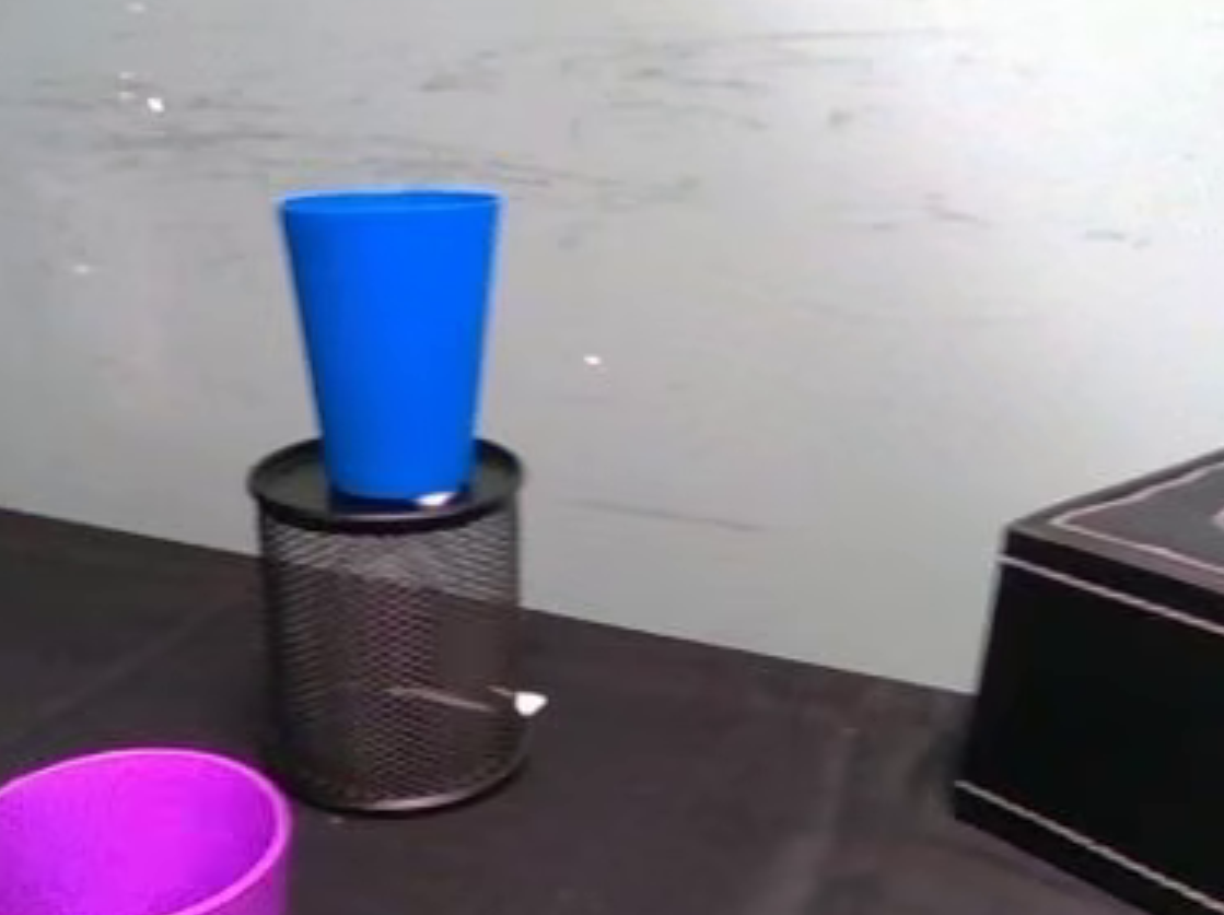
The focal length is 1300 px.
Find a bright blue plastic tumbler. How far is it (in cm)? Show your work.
Pixel: (388, 264)
Endpoints: (306, 345), (484, 345)
Span in the image = 484 - 306 = 178 px
Actual span: about 4.9 cm
Depth = focal length * actual span / span in the image = 1300 * 4.9 / 178 = 35.8 cm
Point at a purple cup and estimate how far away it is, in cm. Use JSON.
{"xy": [109, 883], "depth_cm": 27.8}
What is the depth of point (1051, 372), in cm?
65.0
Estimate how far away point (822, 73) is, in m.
0.65
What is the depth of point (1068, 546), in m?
0.34
